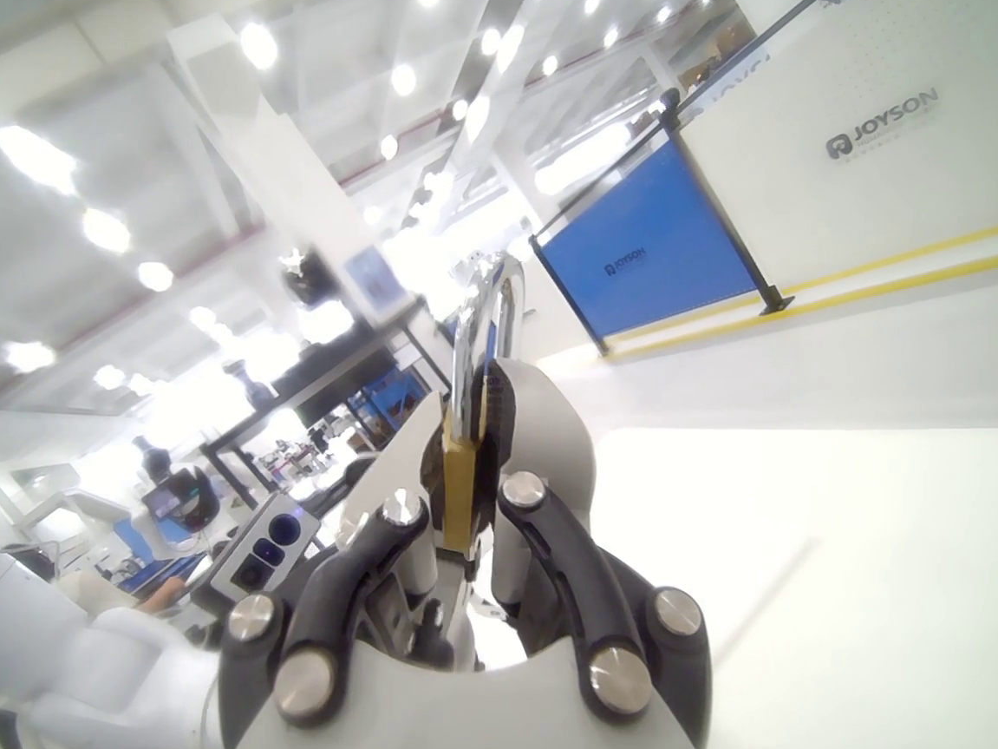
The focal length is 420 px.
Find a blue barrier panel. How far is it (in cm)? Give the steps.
Position in the image: (649, 255)
Endpoints: (606, 194), (675, 314)
Apparent span = sqrt((675 - 606)^2 + (314 - 194)^2) = 138 px
Real span: about 85.9 cm
Distance from the camera = focal length * real span / apparent span = 420 * 85.9 / 138 = 261.4 cm
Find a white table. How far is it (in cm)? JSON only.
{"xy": [840, 568], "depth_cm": 31.3}
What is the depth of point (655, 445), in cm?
64.2
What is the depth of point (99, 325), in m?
4.448
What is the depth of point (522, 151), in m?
5.941
